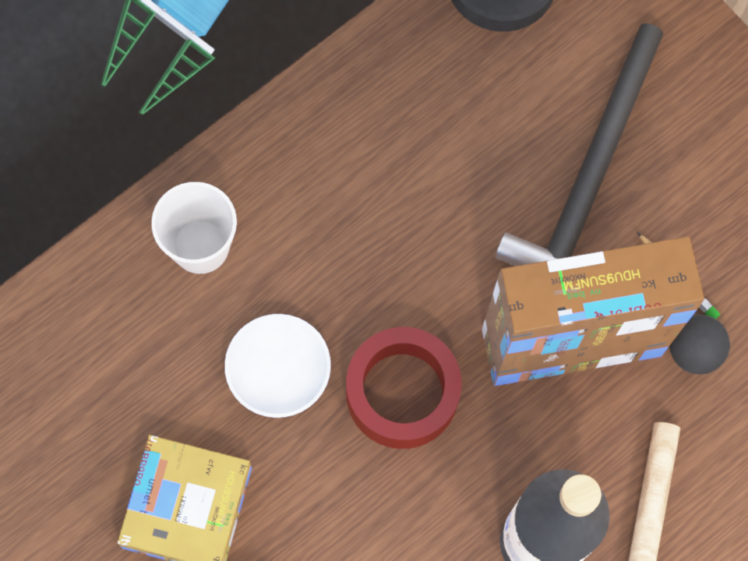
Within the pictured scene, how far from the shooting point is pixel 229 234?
1.712m

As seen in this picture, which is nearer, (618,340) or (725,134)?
(618,340)

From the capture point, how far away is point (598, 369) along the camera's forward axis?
172.7 cm

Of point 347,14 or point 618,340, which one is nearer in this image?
point 618,340

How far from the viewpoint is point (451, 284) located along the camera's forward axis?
5.731ft

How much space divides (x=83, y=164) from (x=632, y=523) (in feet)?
2.724

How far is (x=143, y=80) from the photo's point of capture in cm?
206.8

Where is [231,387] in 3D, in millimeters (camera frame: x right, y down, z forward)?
(-133, 100, 1689)

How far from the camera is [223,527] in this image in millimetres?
1638

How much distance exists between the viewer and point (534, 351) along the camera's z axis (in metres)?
1.601

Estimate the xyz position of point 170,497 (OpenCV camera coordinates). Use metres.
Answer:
(-0.185, 0.197, 1.644)

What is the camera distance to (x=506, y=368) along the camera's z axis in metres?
1.652

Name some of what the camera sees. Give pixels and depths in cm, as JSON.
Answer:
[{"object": "bowl", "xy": [277, 365], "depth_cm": 171.9}, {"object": "hammer", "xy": [593, 158], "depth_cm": 175.7}]

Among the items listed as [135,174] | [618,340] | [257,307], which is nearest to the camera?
[618,340]

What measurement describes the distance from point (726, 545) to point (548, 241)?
0.334 meters

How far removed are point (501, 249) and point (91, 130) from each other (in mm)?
585

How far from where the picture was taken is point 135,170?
7.502 ft

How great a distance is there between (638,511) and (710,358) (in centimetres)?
15.7
